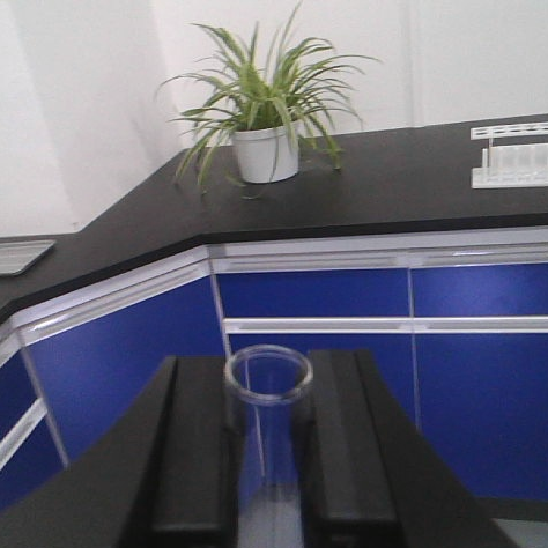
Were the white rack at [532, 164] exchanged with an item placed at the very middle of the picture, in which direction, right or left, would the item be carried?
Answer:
Right
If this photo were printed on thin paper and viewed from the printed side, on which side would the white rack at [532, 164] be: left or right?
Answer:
Right
